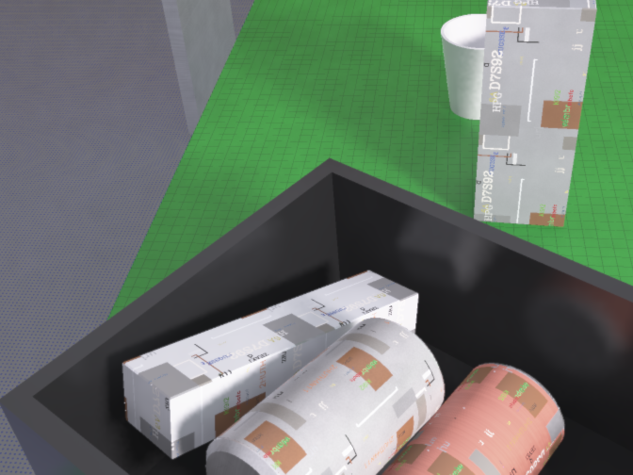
Q1. In this image, which is closer: the spot at pixel (62, 39) or the box seen at (531, 107)?
A1. The box seen at (531, 107) sits closer.

Q2. Who is nearer to the camera, the spot at pixel (99, 315) or the spot at pixel (499, 108)?
A2. It looks like the spot at pixel (499, 108) is nearer.

Q3. Seen from the camera, which is farther off, the spot at pixel (197, 434) or the spot at pixel (504, 202)?
A3. The spot at pixel (504, 202), by depth.

Q4. Compute the depth of the spot at pixel (222, 462) in camera coordinates. Round it.
A4. It's about 39 cm away.

Q5. Compute the norm of the vector from the box seen at (531, 107) to the spot at pixel (504, 202). Round it.
A5. About 9 cm apart.

Q6. What's the range from the camera to the spot at pixel (622, 180)? Round it.
A6. Depth: 71 cm.

Q7. Please give distance of the spot at pixel (99, 315) from the spot at pixel (197, 434). Round it.
A7. approx 130 cm

